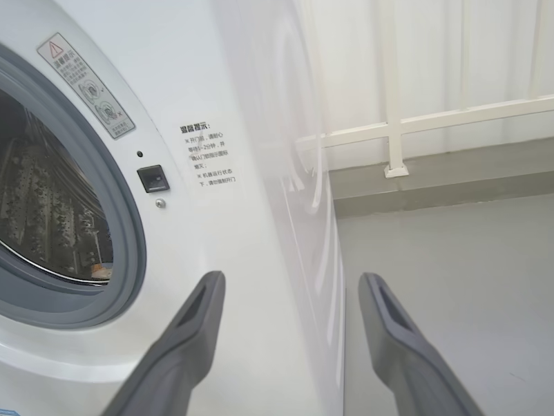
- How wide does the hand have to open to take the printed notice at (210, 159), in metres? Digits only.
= 0.034
